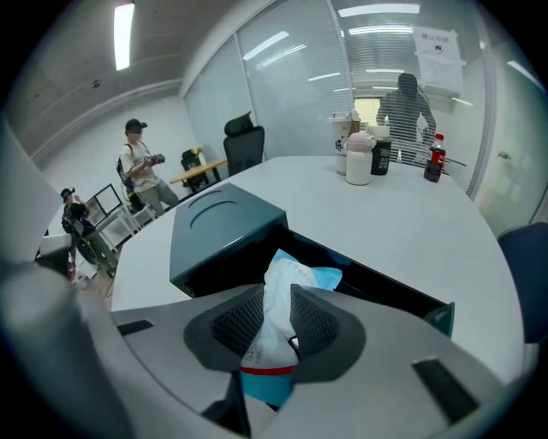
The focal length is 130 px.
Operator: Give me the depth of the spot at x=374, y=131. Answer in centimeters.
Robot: Approximately 28.6 centimeters
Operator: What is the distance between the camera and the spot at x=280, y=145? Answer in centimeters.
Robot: Approximately 136.3 centimeters
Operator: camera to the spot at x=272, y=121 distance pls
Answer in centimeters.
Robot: Approximately 122.8 centimeters
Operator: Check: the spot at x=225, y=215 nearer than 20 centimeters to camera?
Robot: Yes
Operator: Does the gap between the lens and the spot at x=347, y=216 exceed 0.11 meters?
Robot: Yes
